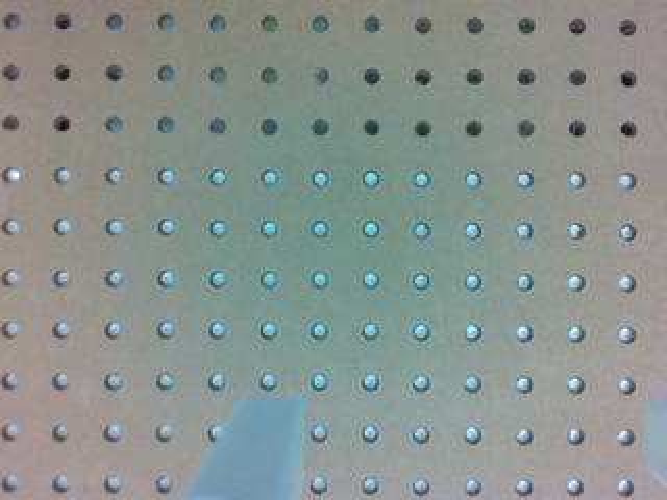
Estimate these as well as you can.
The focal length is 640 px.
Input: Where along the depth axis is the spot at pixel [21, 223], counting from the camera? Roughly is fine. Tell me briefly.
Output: 32 cm, roughly.
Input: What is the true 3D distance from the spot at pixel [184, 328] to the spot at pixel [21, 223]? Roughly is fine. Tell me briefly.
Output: approx 9 cm
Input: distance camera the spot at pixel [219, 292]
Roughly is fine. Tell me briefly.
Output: 32 cm.
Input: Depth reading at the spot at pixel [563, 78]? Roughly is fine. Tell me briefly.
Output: Around 32 cm.
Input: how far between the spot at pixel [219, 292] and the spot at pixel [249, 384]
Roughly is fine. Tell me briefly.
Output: About 5 cm, straight-line.
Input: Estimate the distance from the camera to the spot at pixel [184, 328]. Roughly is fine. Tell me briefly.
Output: Maybe 32 cm.
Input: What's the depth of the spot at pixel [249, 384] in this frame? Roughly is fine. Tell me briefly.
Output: 32 cm or so.
